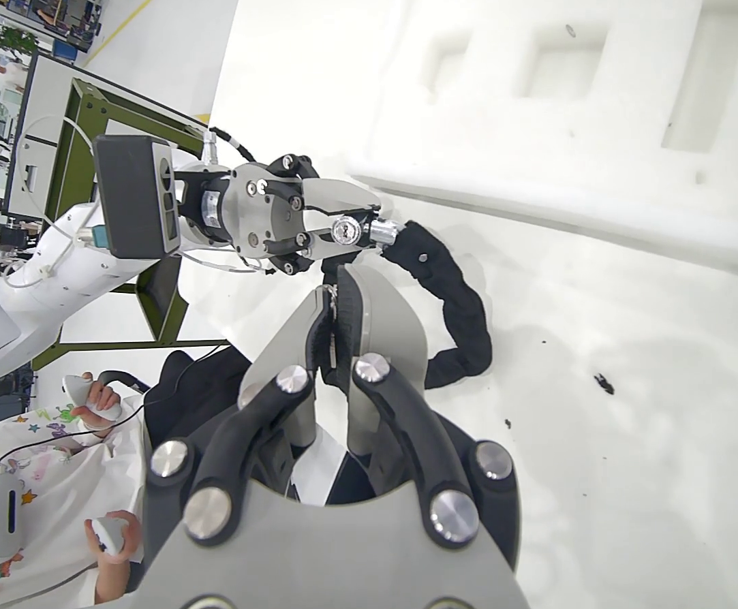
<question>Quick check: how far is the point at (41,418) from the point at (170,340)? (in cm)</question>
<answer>35.4</answer>
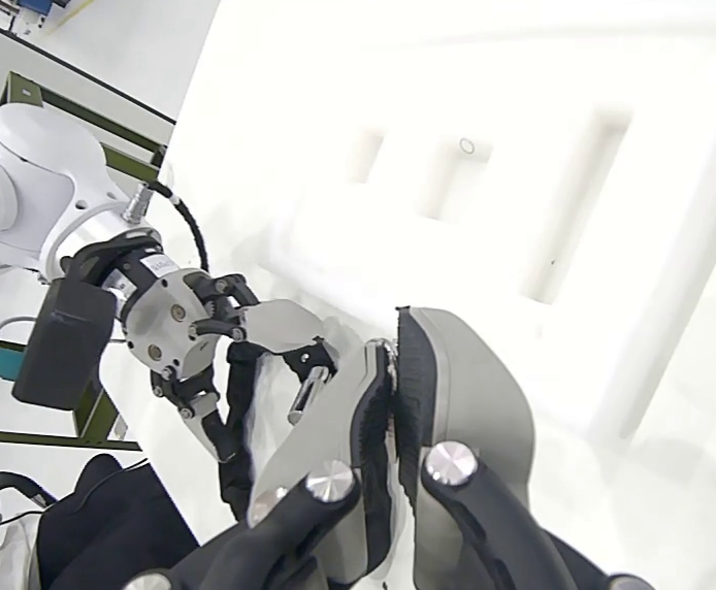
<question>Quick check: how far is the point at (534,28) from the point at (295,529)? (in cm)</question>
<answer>29.8</answer>
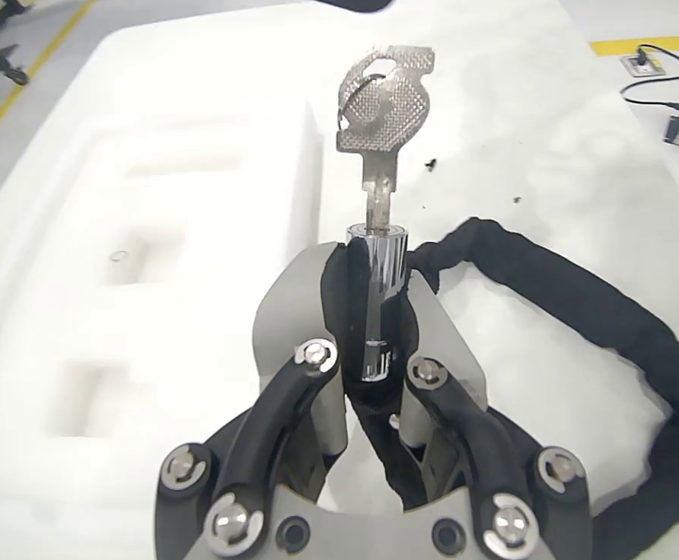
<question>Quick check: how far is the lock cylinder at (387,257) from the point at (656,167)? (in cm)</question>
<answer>28.5</answer>
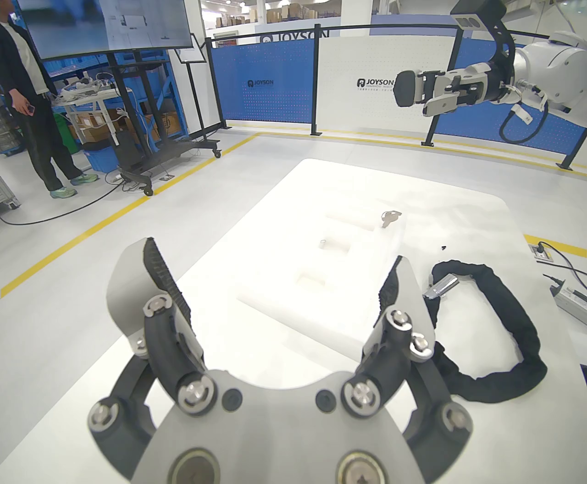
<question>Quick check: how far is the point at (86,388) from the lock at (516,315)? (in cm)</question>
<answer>56.3</answer>
